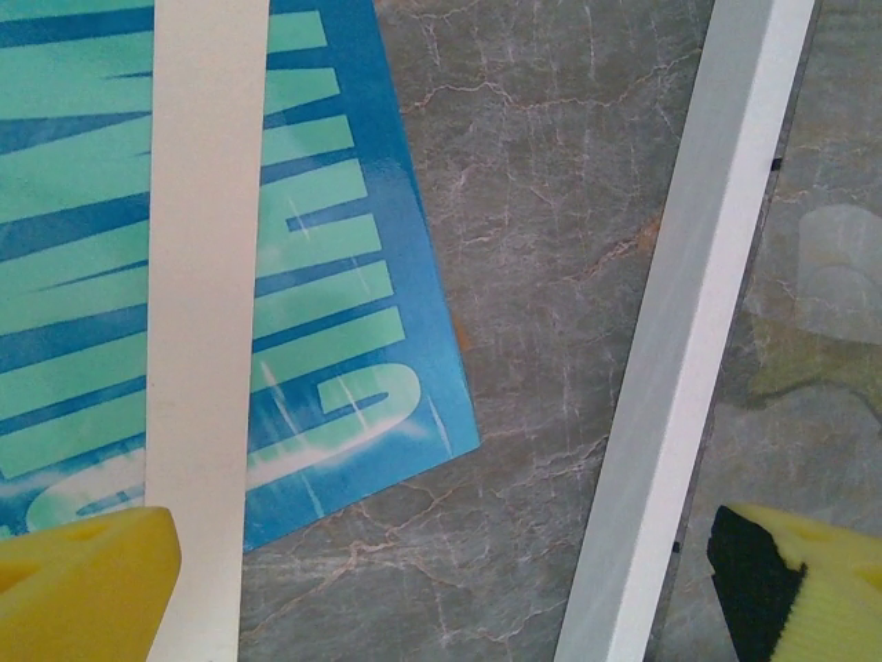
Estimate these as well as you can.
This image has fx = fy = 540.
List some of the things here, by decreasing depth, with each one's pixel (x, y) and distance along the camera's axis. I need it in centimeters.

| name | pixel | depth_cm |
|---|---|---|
| white rectangular bar | [751, 50] | 19.8 |
| blue green printed book | [359, 389] | 16.1 |
| white rectangular bar | [210, 73] | 13.1 |

